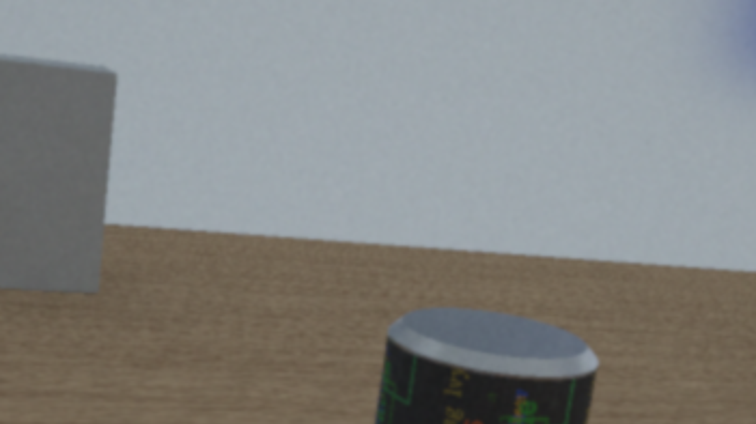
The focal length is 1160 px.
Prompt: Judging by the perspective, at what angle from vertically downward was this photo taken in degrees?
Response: 82 deg

